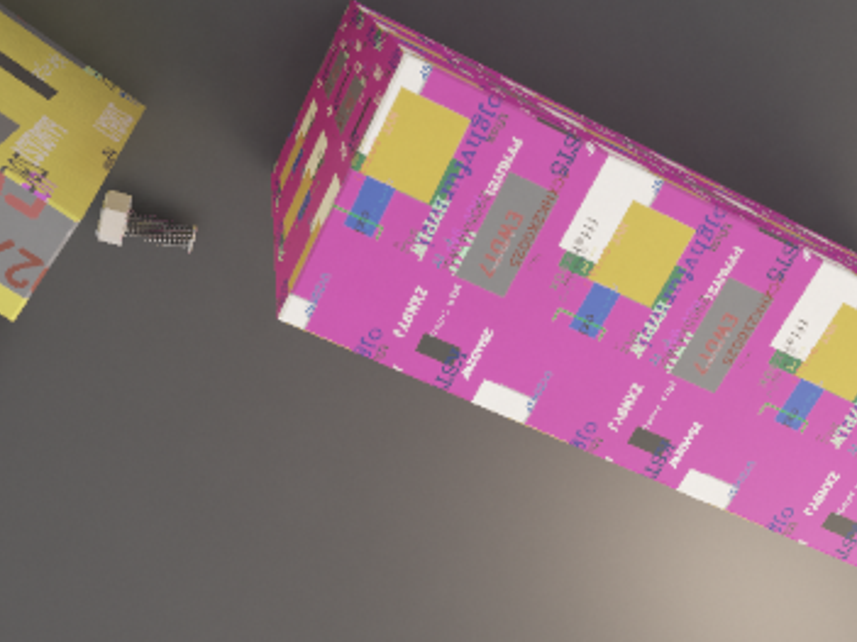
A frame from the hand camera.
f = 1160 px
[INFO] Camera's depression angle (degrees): 69
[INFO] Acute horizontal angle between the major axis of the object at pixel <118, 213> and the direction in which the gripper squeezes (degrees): 18
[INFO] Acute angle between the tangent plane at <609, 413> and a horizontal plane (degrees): 0
